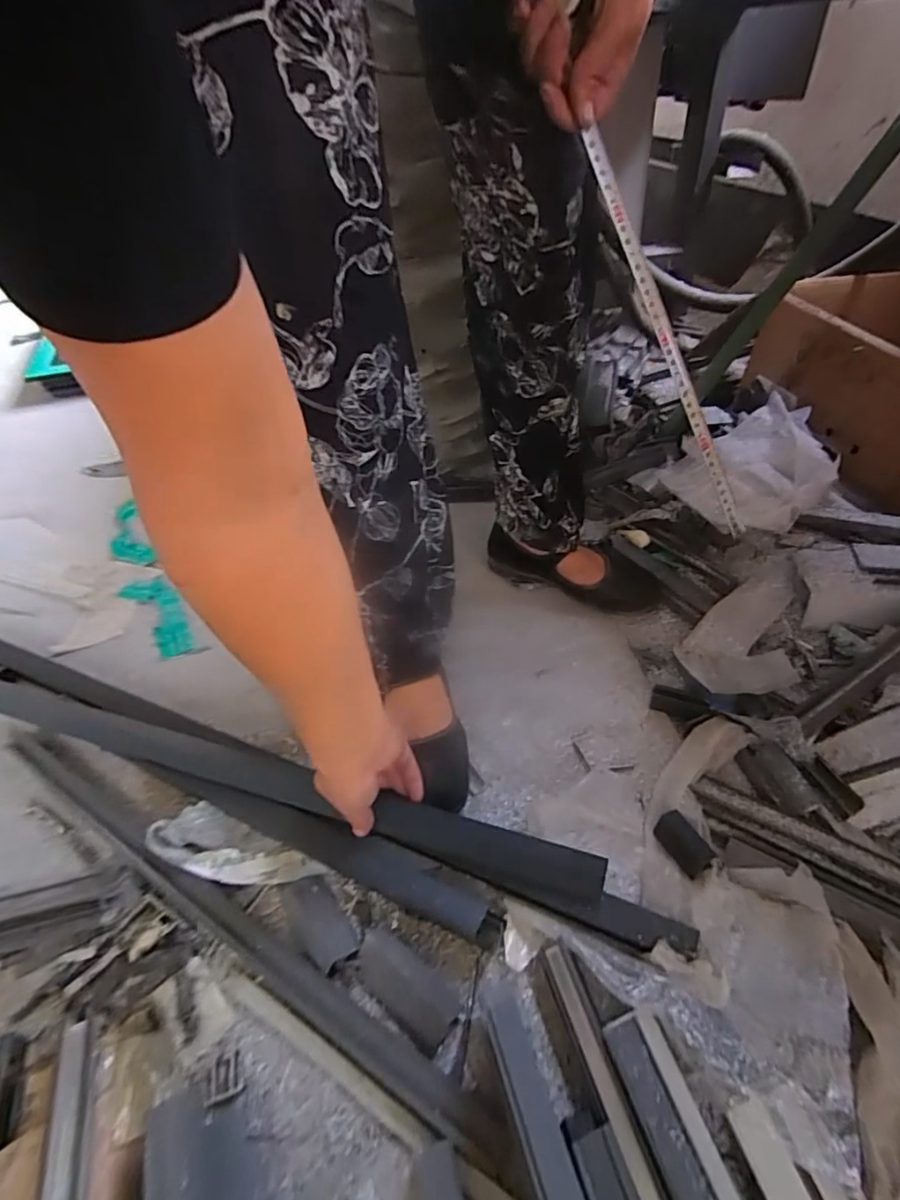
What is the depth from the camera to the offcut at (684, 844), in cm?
52.5
